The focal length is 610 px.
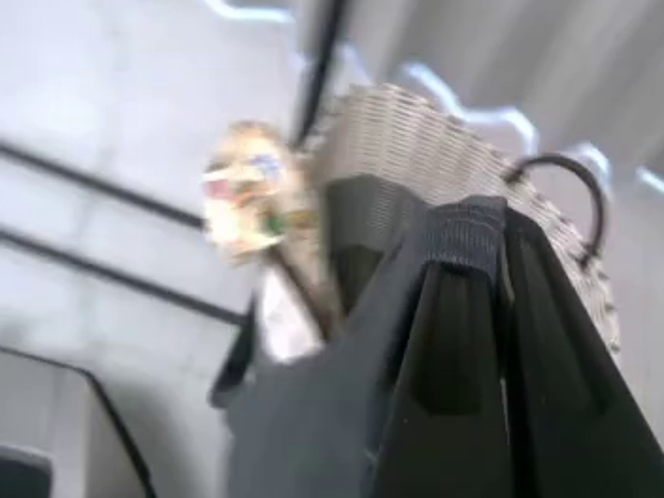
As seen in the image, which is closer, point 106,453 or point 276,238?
point 276,238

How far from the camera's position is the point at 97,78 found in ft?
3.96

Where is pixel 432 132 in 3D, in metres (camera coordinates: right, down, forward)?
(0.125, -0.143, 0.740)

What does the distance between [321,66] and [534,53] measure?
0.75m

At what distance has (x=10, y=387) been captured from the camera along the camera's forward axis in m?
0.68

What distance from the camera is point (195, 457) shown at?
2.980 feet

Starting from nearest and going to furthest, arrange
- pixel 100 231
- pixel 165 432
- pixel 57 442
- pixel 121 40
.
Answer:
pixel 57 442
pixel 165 432
pixel 100 231
pixel 121 40

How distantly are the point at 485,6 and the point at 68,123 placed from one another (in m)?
0.79

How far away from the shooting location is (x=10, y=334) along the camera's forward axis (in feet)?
3.11

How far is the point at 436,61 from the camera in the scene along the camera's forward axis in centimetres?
131.6

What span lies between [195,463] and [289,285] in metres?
0.47

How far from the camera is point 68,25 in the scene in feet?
4.12

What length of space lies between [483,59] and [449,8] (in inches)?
4.98

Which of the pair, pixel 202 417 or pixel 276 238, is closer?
pixel 276 238

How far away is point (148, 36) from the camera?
1.28 meters

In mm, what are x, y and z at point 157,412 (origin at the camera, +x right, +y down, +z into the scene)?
(-245, 234, 929)

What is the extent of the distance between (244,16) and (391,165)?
72.4 centimetres

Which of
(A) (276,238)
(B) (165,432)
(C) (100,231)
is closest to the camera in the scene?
(A) (276,238)

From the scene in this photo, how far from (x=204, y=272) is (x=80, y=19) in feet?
1.97

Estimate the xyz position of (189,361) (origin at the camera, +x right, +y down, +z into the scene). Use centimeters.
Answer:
(-21.0, 17.0, 97.3)

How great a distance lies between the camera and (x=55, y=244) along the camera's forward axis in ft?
3.36

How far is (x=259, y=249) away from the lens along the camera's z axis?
540 mm

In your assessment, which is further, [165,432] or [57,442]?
[165,432]
